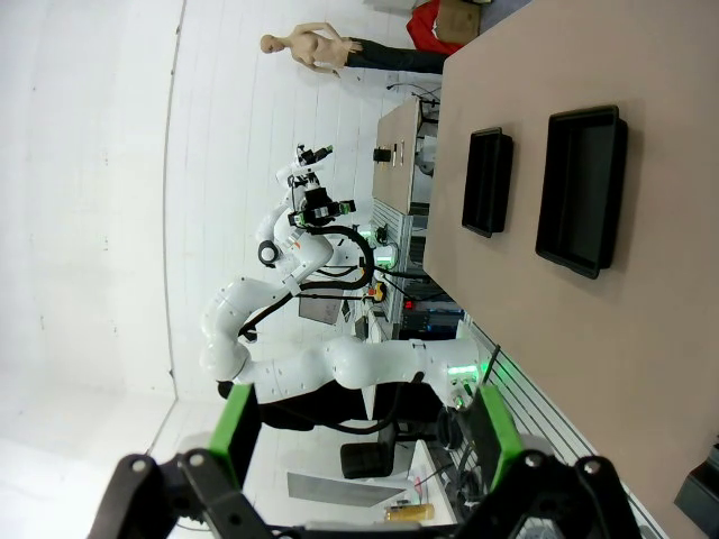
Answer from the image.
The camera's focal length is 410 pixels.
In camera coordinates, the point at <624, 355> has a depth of 36.1 cm.
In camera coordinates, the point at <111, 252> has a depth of 328.8 cm.
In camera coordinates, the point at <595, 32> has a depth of 37.6 cm.
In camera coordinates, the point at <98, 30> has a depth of 277.6 cm.
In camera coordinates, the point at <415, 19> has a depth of 278.5 cm.
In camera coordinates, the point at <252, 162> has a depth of 332.5 cm.
